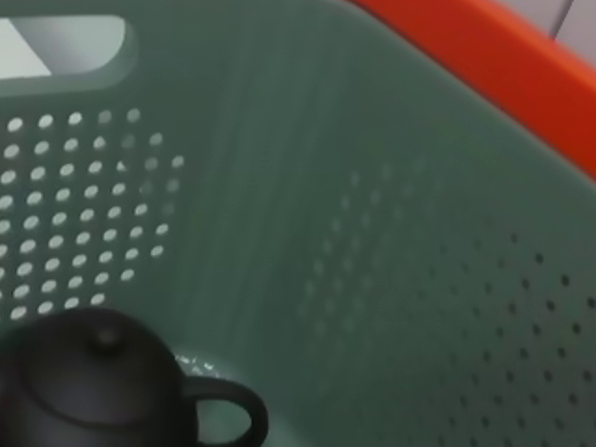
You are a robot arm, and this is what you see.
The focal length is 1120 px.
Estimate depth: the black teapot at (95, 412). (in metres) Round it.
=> Somewhere near 0.36 m.
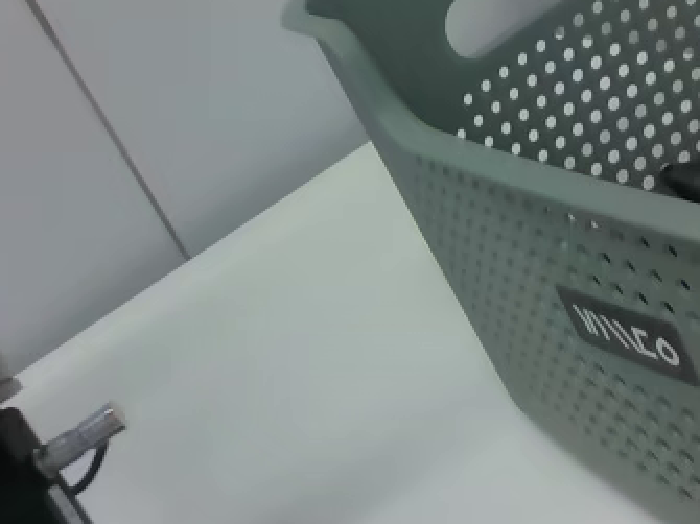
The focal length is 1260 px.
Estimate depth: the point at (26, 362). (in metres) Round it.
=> Somewhere near 0.85 m.
